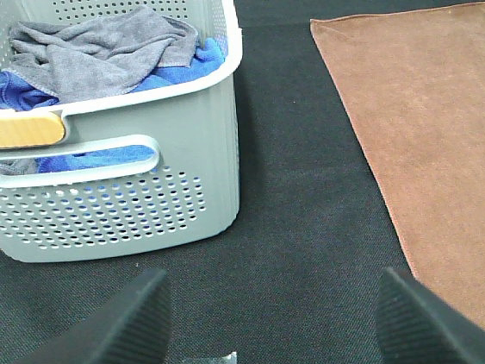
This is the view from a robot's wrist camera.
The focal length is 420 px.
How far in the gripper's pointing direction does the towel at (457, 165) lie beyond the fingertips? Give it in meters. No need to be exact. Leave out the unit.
0.36

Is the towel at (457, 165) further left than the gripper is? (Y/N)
N.

